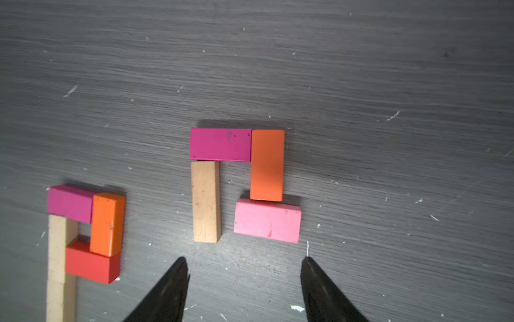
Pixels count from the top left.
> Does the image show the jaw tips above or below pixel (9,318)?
Above
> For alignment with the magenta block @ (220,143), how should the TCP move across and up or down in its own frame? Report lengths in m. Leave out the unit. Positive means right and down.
[-0.027, -0.027]
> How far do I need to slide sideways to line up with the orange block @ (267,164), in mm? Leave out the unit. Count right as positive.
16
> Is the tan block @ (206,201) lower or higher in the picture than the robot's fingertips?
Higher
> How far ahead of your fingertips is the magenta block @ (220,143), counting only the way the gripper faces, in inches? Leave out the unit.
3.7
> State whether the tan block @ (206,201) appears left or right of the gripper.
left
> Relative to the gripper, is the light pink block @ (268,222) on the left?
No
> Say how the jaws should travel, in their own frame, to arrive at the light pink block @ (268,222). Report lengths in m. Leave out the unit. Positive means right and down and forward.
[0.017, 0.031, 0.061]
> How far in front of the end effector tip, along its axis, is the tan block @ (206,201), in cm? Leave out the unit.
7.6
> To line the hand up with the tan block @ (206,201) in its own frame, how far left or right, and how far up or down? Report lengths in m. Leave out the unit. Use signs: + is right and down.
[-0.041, 0.021]
